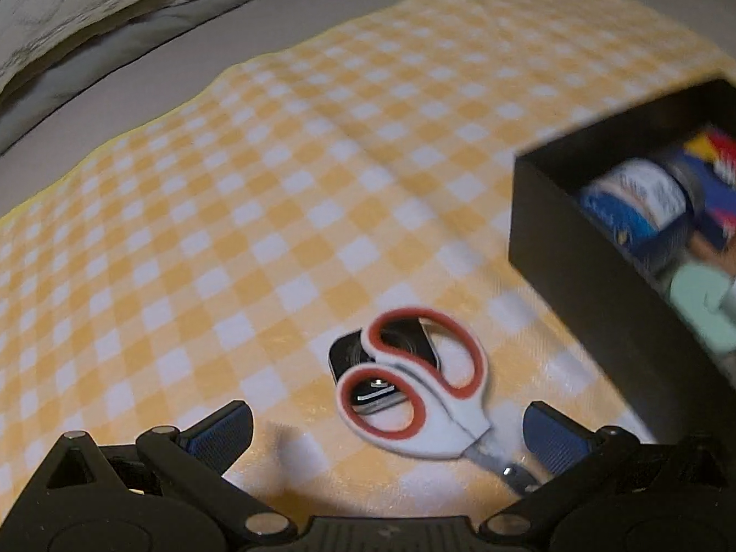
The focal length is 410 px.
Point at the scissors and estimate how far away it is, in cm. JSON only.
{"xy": [448, 425], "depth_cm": 15.6}
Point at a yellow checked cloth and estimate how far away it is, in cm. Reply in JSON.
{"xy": [335, 179], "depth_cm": 25.0}
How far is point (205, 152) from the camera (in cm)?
29.3
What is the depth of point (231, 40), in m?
0.43
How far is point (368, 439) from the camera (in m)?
0.17
